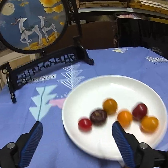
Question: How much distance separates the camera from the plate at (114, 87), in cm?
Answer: 33.8

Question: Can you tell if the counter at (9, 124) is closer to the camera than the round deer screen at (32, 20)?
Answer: Yes

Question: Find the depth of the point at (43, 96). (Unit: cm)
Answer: 36.0

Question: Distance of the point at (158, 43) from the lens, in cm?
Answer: 107.2

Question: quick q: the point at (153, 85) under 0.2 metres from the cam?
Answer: No

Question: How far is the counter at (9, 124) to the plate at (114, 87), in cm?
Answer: 34.5

